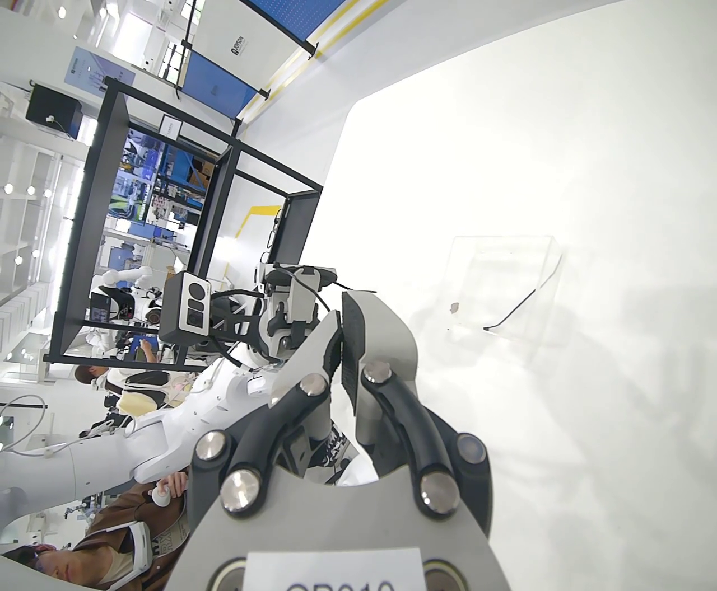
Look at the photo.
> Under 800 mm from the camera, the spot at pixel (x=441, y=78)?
yes
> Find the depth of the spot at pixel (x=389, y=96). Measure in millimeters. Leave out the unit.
530
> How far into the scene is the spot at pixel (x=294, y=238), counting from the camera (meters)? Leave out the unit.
1.304
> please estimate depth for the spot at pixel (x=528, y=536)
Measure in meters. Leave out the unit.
0.215
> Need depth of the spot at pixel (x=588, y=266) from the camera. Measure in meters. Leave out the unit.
0.223
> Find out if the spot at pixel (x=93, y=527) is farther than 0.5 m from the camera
yes
